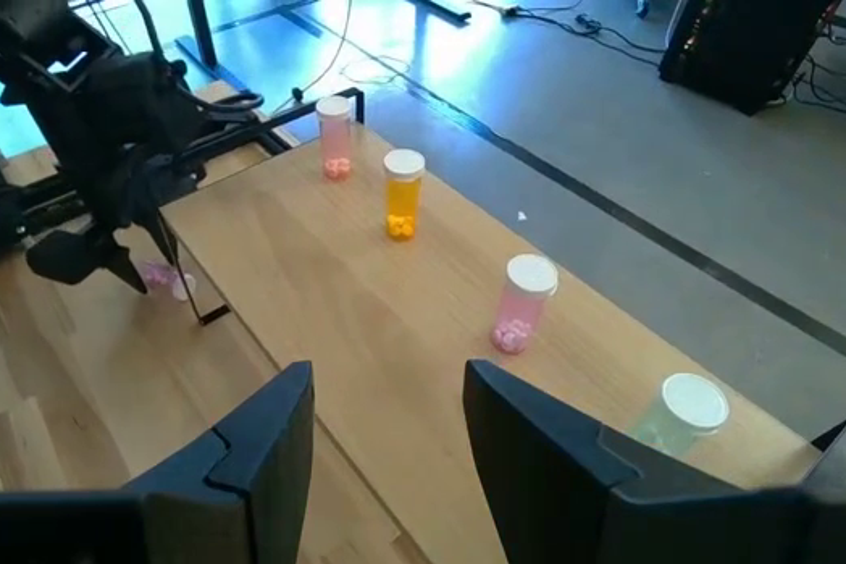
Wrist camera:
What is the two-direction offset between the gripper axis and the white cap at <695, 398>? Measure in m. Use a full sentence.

For the TCP to aim directly at the white cap at <695, 398>, the required in-plane correction is 0.139 m right and 0.066 m down.

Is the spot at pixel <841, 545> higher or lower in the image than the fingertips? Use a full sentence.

In the image, the spot at pixel <841, 545> appears lower than the fingertips.

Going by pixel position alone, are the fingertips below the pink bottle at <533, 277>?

Yep.

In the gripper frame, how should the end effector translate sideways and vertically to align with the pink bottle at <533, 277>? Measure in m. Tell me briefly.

Move the gripper 0.085 m right and 0.033 m down.

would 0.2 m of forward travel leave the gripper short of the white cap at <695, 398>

Nope

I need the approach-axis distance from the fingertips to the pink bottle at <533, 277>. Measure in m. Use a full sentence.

The approach-axis offset between the TCP and the pink bottle at <533, 277> is 0.162 m.

